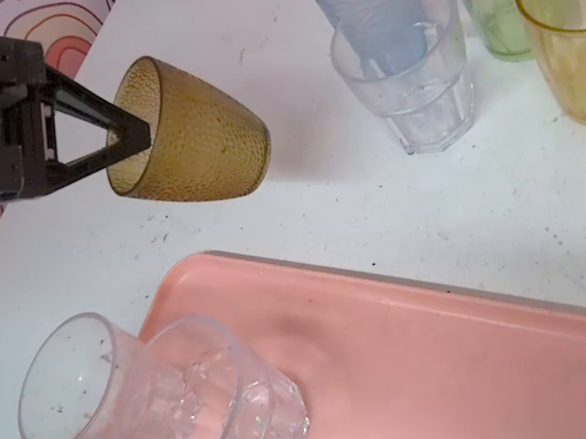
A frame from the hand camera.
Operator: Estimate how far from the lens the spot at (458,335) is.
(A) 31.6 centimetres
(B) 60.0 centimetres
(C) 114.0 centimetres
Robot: (A)
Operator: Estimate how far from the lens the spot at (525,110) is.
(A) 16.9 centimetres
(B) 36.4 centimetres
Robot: (B)
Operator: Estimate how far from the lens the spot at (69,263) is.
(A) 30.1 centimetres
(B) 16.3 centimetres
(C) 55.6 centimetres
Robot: (C)
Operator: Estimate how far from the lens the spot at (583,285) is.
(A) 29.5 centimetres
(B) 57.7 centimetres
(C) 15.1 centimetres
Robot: (A)
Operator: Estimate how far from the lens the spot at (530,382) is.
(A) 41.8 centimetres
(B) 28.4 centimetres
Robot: (B)
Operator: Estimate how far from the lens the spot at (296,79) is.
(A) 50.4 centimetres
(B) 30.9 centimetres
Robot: (A)
